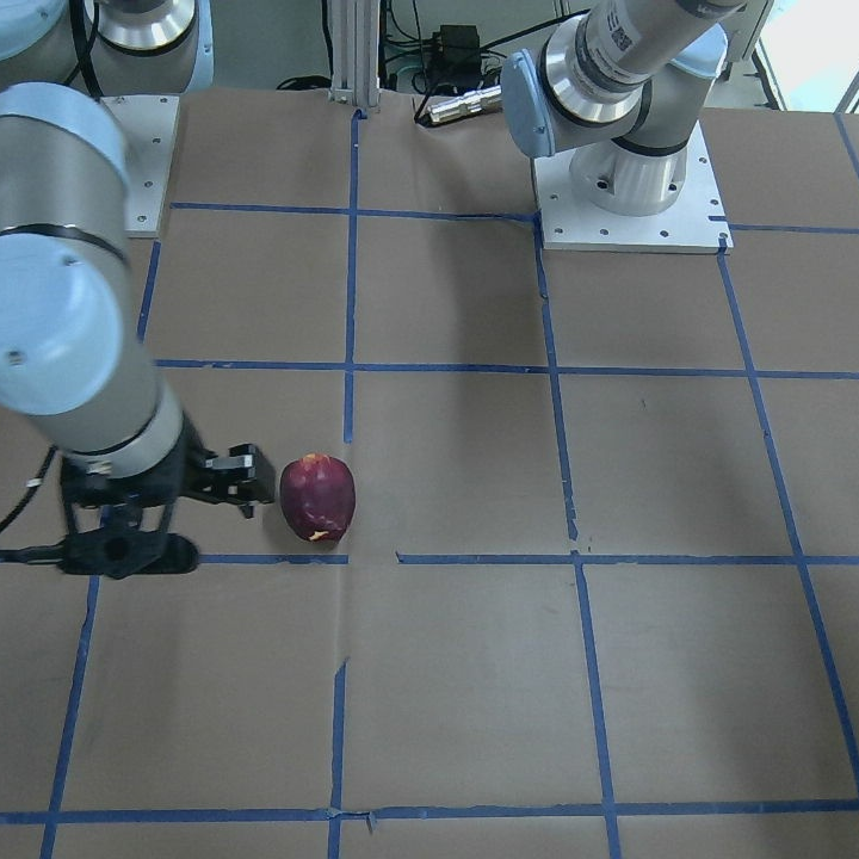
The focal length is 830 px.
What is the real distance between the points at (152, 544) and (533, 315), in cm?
64.1
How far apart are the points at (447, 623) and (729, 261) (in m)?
0.618
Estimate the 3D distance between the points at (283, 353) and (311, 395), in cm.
7.1
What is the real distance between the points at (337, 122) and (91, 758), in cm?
85.9
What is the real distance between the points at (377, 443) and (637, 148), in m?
0.491
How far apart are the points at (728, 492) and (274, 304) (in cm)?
56.9
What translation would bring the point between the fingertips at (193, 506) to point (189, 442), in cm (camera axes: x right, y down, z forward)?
3.3, -5.4, -13.9
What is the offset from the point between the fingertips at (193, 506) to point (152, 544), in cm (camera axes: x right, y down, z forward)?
2.2, 0.8, -18.2
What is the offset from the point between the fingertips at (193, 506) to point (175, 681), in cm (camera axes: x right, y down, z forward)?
-4.3, 17.5, 9.9
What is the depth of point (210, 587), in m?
0.833
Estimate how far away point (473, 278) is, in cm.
104.4
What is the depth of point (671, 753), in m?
0.775
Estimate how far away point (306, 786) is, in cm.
74.3
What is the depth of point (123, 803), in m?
0.732
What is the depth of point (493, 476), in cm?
90.7
